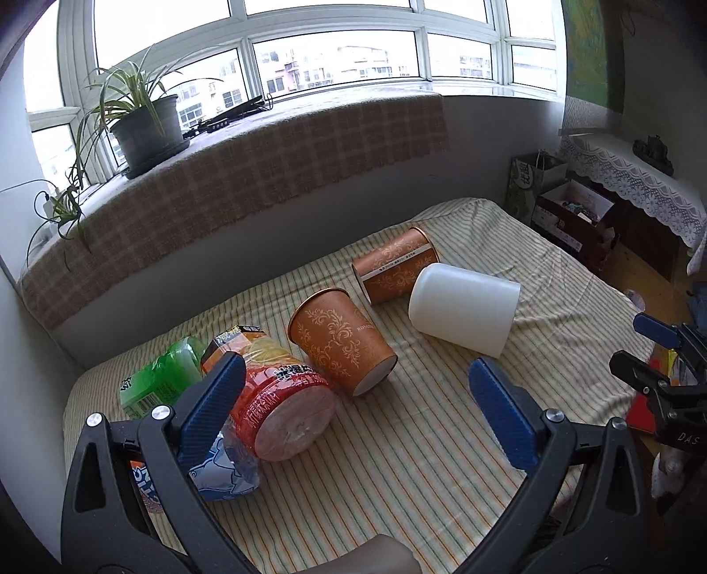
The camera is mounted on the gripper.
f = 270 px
estimated depth of the surface at (436, 126) (cm):
46
the red-labelled bottle at (278, 406) distance from viewpoint (cm):
15
farther from lens, the potted plant at (145, 128) or the green packet at (158, 379):
potted plant
nearer item, the blue-labelled bottle at (221, 472) vs the surface at (267, 346):
blue-labelled bottle at (221, 472)
Euclidean the potted plant at (145, 128)–the blue-labelled bottle at (221, 472) (cm):
50
distance camera to the surface at (371, 163) (cm):
45
foreground pick, the surface at (338, 472) vs the surface at (506, 186):
surface at (338, 472)
